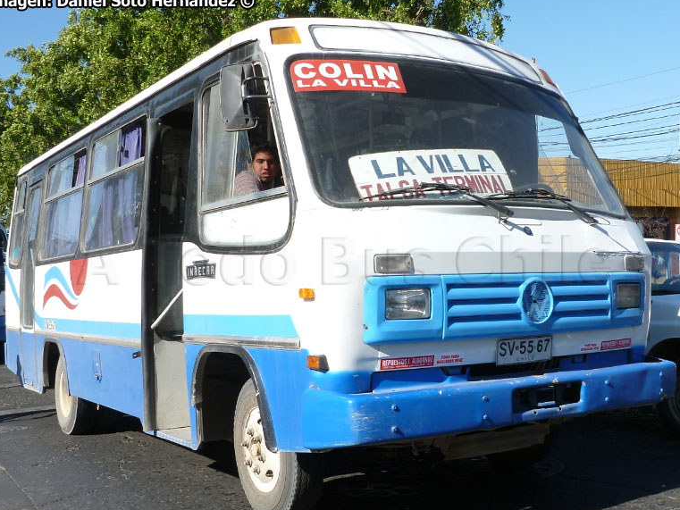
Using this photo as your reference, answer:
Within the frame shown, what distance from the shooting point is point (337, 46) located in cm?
482

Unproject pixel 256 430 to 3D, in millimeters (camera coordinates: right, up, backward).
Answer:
(-476, -1003, -4829)

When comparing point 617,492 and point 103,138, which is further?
point 103,138

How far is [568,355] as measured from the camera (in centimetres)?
473

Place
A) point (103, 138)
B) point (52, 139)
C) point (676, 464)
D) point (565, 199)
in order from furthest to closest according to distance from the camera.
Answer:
1. point (52, 139)
2. point (103, 138)
3. point (676, 464)
4. point (565, 199)

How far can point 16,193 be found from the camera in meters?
10.4

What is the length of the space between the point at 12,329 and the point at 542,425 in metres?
7.28

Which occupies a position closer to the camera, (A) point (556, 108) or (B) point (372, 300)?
(B) point (372, 300)

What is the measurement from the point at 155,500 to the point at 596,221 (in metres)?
3.32

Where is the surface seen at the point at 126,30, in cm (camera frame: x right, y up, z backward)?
(-447, 470, -1767)

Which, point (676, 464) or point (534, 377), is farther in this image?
point (676, 464)

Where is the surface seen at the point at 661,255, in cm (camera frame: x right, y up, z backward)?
(291, 0, -764)

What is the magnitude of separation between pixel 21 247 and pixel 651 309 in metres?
6.96

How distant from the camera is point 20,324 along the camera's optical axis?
968cm

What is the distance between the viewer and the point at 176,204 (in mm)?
6411

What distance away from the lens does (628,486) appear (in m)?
5.45

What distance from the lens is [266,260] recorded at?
4550 millimetres

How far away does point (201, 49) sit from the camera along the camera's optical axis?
15.7 meters

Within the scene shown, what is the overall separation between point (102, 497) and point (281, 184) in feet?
8.71

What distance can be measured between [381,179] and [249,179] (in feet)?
2.82

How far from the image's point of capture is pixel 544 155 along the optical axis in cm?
523

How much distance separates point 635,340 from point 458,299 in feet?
4.69

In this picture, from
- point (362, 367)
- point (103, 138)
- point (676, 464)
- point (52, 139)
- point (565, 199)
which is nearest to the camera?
point (362, 367)
